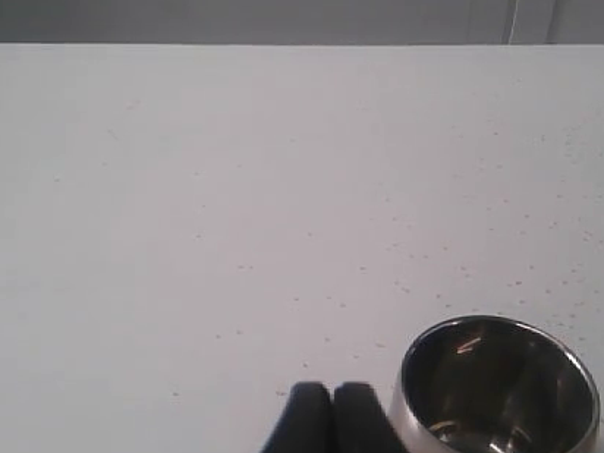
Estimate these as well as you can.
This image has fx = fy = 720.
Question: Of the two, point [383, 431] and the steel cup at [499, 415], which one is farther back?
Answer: the steel cup at [499, 415]

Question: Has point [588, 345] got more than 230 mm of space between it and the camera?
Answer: yes

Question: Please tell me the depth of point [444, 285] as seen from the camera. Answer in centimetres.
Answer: 39.1 cm

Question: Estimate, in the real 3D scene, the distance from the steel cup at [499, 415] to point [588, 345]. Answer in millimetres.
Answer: 95 mm

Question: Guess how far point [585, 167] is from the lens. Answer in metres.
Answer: 0.491 m

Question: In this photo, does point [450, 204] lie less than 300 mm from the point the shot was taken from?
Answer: no

